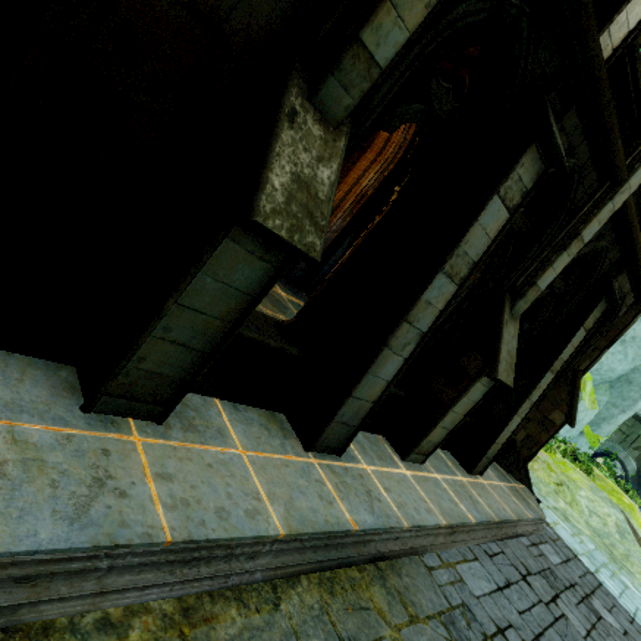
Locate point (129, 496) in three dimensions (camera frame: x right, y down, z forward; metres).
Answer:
(-1.30, 1.21, 3.42)

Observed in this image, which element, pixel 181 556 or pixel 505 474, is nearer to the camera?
pixel 181 556

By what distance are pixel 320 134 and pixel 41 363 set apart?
2847mm

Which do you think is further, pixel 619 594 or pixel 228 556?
pixel 619 594

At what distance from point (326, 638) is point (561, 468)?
16242mm

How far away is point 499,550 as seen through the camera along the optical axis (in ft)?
25.9

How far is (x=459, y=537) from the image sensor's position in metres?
7.07

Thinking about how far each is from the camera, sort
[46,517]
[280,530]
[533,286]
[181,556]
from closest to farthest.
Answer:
1. [46,517]
2. [181,556]
3. [280,530]
4. [533,286]

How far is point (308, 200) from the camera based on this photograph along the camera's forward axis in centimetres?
360

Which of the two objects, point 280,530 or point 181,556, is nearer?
point 181,556

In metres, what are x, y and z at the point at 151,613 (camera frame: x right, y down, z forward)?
(-1.06, 1.87, 3.17)

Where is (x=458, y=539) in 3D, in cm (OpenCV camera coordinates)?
(211, 330, 700)

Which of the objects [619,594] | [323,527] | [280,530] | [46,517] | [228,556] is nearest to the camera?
[46,517]

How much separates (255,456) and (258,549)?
996mm

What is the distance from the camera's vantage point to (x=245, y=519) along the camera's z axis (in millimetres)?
3976

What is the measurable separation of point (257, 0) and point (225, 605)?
14.2 ft

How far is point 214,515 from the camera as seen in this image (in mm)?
3792

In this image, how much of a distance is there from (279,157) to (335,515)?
355 centimetres

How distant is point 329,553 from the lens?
15.4ft

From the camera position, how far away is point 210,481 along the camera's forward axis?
408 cm

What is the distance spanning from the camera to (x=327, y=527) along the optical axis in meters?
4.64

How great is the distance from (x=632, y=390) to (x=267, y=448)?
2291 centimetres

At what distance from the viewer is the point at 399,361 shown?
5.77 meters
